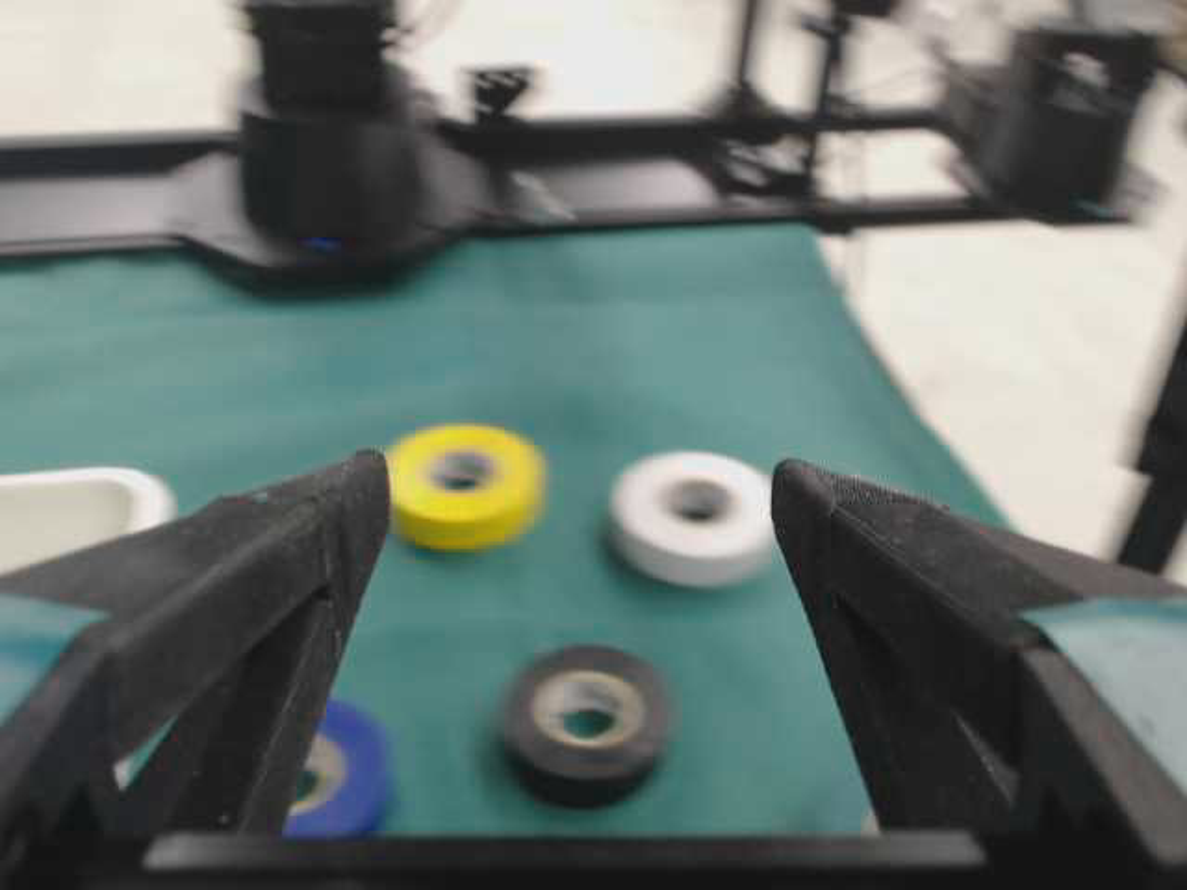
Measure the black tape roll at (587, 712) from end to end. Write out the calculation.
Physical size ≈ 6.5 cm
Edges: (501, 725), (670, 725)
Size in the image = 670 - 501 = 169 px
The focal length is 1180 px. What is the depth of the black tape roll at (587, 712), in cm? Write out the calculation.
Depth = focal length × physical size / size in the image = 1180 × 6.5 / 169 = 45.4 cm
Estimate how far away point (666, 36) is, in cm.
298.8
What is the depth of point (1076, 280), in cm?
212.2
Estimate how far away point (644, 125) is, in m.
0.948
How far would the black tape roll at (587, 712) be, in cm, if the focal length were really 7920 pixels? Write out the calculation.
Depth = focal length × physical size / size in the image = 7920 × 6.5 / 169 = 304.6 cm
